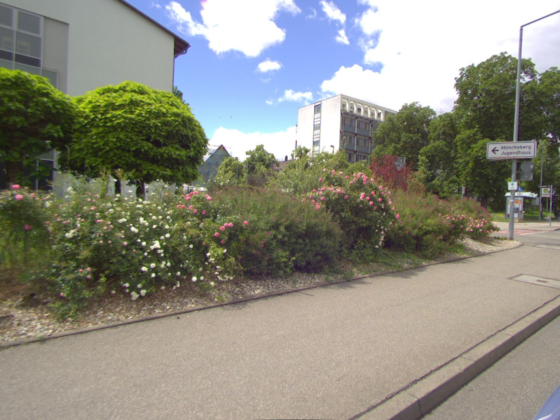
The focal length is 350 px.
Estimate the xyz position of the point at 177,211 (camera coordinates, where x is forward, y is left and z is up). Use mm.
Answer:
(5449, 1583, -15)

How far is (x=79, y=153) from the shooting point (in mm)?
8654

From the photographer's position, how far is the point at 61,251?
4.08m

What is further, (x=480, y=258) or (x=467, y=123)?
(x=467, y=123)

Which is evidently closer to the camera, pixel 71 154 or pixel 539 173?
pixel 71 154

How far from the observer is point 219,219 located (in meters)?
5.24

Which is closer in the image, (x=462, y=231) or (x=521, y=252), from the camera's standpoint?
(x=521, y=252)

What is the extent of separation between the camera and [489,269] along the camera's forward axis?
7.27m

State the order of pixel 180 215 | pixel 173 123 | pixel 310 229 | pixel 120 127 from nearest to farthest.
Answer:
1. pixel 180 215
2. pixel 310 229
3. pixel 120 127
4. pixel 173 123

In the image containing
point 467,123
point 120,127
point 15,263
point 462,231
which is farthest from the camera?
point 467,123

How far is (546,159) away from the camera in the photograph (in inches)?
1741

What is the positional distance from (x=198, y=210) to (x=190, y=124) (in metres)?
4.88

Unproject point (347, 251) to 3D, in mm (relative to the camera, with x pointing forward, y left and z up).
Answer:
(6888, -1350, -800)

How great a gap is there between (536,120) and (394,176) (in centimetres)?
3158

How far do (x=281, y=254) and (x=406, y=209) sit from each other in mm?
4863

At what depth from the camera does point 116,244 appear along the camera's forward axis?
4.28 meters

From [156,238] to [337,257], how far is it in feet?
11.4

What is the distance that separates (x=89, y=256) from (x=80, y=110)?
18.7 ft

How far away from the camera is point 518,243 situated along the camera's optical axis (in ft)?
38.3

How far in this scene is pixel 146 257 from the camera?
4.47 m

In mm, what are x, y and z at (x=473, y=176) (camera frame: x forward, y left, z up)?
(38575, -22090, 3699)

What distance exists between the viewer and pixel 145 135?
8.77 metres

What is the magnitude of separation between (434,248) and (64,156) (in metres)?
9.45
